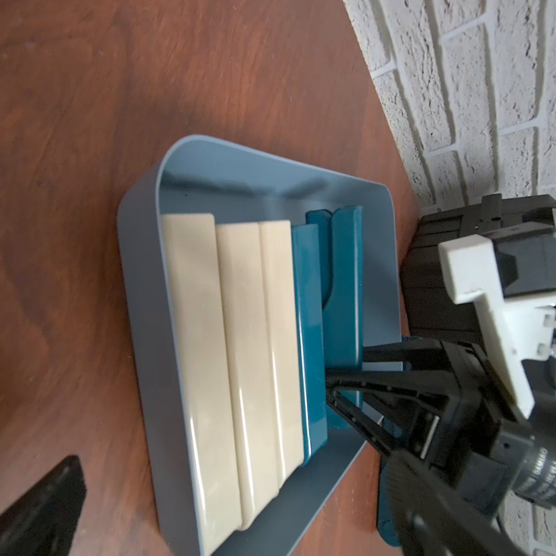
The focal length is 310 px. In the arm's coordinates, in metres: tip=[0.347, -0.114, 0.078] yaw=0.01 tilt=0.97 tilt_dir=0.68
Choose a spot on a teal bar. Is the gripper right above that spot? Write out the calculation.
Teal bar: pixel (345, 289)
Going straight down, the gripper lands at: (174, 430)
Gap right in the image ≈ 0.148 m
Gap up in the image ≈ 0.055 m
Image right, in the arm's axes = (cos(yaw), sin(yaw)) = (cos(0.01), sin(0.01)) = (1.000, 0.010)
Image up, in the arm's axes = (-sin(yaw), cos(yaw)) = (-0.010, 1.000)
Move = gap right × image right + gap up × image up = 0.148 × (1.000, 0.010) + 0.055 × (-0.010, 1.000) = (0.147, 0.056) m
Target = tip + move = (0.347, -0.114) + (0.147, 0.056) = (0.494, -0.058) m
Distance to move = √(0.147² + 0.056²) = 0.157 m
Lined up (within 0.02 m)? 0.157 ≥ 0.02, so no
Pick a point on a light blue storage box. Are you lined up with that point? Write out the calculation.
Light blue storage box: pixel (138, 298)
Going straight down, the gripper lands at: (174, 430)
Gap right in the image ≈ -0.008 m
Gap up in the image ≈ 0.046 m
Image right, in the arm's axes = (cos(yaw), sin(yaw)) = (cos(0.01), sin(0.01)) = (1.000, 0.010)
Image up, in the arm's axes = (-sin(yaw), cos(yaw)) = (-0.010, 1.000)
Move = gap right × image right + gap up × image up = -0.008 × (1.000, 0.010) + 0.046 × (-0.010, 1.000) = (-0.008, 0.046) m
Target = tip + move = (0.347, -0.114) + (-0.008, 0.046) = (0.339, -0.068) m
Distance to move = √((-0.008)² + 0.046²) = 0.047 m
Lined up (within 0.02 m)? 0.047 ≥ 0.02, so no
